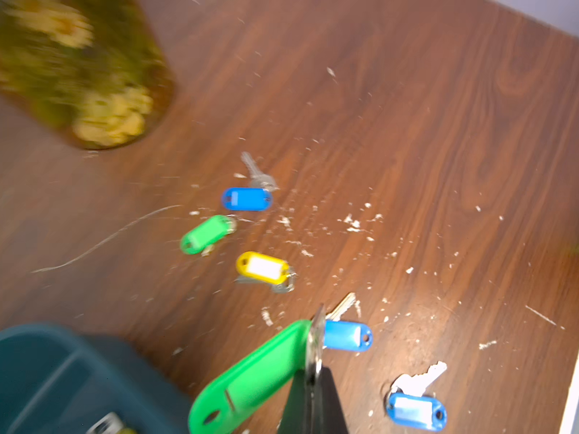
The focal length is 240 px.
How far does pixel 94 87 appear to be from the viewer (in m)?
0.232

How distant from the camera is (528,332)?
0.205 meters

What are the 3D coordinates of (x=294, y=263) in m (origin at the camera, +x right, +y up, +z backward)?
(0.005, -0.043, -0.232)

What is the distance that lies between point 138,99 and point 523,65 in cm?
46.0

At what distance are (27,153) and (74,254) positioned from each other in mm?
126

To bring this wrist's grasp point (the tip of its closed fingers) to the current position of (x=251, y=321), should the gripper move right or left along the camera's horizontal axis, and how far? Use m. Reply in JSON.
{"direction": "left", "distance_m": 0.039}

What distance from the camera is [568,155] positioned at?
26.5 cm

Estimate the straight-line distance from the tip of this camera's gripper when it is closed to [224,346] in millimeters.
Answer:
143

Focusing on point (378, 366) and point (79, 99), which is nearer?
point (378, 366)

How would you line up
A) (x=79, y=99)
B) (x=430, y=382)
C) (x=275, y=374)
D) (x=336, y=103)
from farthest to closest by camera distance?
(x=336, y=103) → (x=79, y=99) → (x=430, y=382) → (x=275, y=374)

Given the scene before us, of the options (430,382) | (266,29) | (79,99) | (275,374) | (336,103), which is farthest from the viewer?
(266,29)

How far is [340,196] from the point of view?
0.835 feet

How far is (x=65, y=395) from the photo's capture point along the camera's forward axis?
19.8 centimetres

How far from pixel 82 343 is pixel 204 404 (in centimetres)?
12.9

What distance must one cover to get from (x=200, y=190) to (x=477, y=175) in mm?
299

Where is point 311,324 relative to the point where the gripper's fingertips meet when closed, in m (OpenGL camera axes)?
(0.002, 0.018, 0.000)

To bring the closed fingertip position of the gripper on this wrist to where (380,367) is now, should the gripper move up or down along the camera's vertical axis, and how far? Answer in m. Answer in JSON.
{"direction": "down", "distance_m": 0.066}

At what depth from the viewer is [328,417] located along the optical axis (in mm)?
62

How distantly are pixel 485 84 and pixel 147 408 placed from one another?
44.8 centimetres

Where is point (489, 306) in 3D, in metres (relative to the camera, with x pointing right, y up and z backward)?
(0.189, -0.079, -0.214)

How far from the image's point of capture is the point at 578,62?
0.310m

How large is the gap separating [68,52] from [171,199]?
4.83 inches

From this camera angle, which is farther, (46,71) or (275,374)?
(46,71)

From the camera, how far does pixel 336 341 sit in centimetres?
20.2

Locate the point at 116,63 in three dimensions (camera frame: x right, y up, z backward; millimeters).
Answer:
(-148, 123, -229)

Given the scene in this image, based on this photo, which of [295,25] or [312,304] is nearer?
[312,304]

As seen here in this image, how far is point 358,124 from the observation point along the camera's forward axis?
0.933 feet
